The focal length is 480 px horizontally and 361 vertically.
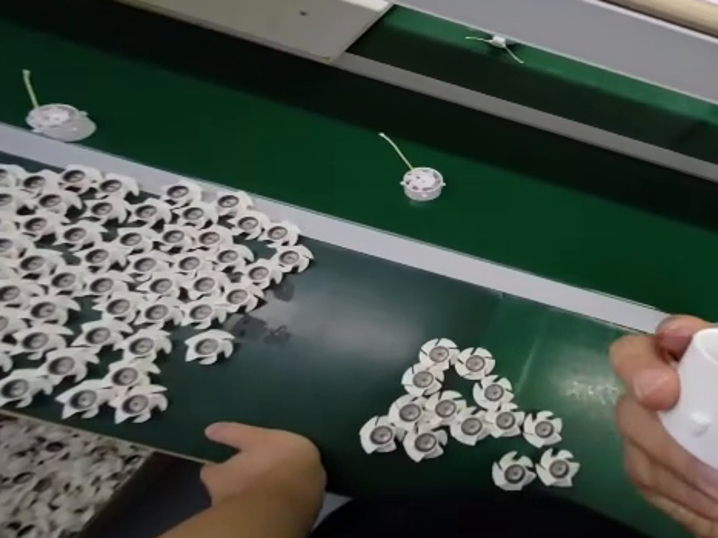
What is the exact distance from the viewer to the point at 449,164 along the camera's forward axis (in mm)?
665

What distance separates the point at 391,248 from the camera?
62.1cm

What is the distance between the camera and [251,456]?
1.902ft

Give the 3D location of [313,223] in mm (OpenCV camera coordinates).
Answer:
(-53, -76, 637)

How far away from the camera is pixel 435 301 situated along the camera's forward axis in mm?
606

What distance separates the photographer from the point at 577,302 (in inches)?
22.42

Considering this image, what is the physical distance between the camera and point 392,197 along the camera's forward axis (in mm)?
692

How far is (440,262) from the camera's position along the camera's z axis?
0.606 metres

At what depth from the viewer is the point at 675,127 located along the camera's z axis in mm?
574

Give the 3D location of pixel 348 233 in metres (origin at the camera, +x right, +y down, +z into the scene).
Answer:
(-0.013, -0.058, 0.632)

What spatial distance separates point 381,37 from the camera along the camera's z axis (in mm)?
707

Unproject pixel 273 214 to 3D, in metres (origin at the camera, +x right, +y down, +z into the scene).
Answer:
(-0.098, -0.091, 0.644)
